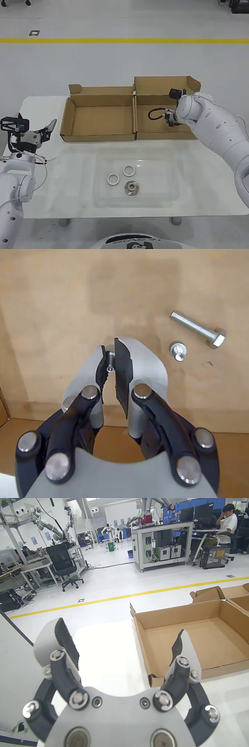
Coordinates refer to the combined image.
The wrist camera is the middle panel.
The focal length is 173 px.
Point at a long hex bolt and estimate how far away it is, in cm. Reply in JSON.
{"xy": [198, 329], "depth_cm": 12.1}
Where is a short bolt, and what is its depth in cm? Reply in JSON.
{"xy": [177, 351], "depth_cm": 13.2}
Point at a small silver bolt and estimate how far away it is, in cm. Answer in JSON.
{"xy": [110, 360], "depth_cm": 12.3}
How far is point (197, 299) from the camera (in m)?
0.123
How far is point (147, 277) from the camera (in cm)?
12.5
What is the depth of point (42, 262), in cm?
13.8
